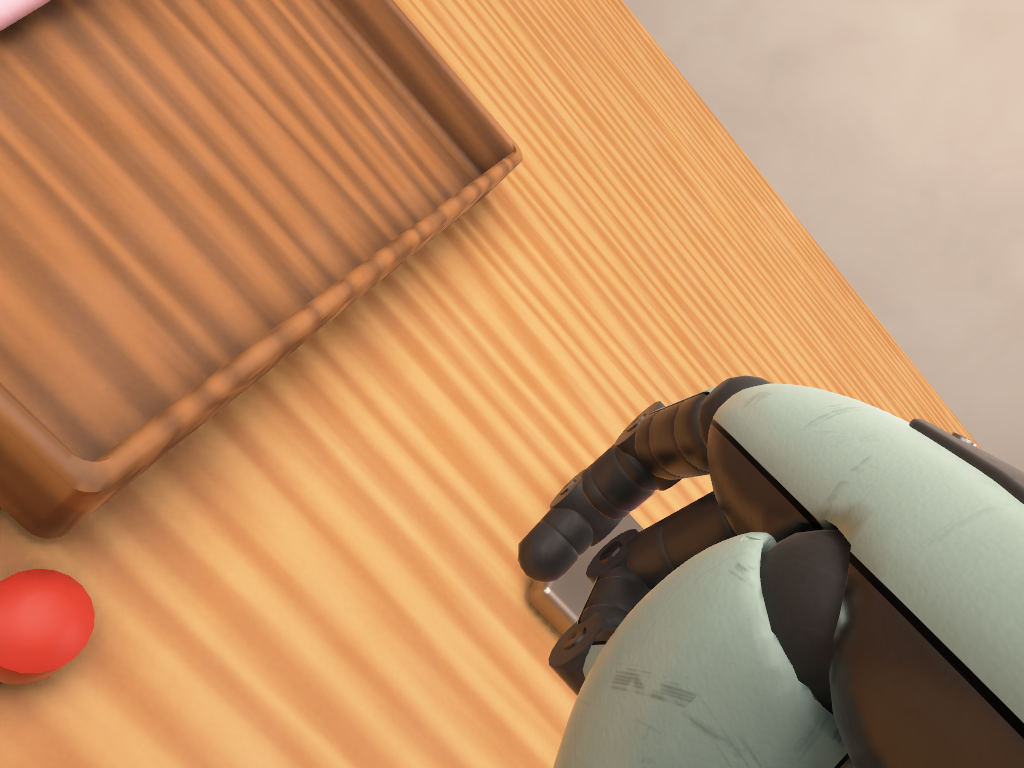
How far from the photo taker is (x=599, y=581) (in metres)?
0.14

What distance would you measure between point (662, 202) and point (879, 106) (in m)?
1.53

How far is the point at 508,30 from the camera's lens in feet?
2.27

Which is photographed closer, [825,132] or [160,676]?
[160,676]

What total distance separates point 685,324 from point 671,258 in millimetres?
81

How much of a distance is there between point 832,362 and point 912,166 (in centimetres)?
142.1

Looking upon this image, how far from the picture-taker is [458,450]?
37.4 centimetres

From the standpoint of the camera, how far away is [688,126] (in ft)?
3.08

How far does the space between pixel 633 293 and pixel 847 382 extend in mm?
390

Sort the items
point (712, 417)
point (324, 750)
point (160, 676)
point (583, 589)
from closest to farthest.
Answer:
point (712, 417) → point (160, 676) → point (324, 750) → point (583, 589)

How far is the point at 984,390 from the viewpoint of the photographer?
2.21 metres

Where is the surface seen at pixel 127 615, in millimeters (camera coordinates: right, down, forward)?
(-117, 70, 236)

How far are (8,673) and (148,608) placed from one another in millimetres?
45

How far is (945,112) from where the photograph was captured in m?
1.91

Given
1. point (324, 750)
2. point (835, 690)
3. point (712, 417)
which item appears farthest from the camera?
point (324, 750)

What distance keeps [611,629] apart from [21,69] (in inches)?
12.33

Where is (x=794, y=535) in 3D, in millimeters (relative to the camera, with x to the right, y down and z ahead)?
(29, 16, 80)

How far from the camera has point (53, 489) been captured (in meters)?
0.21

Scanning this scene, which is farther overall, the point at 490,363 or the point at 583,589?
the point at 490,363

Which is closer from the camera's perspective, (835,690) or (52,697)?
(835,690)

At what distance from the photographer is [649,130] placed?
826mm

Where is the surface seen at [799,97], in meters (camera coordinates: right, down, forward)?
(0.741, -0.738, 2.004)

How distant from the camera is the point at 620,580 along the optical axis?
0.465 ft
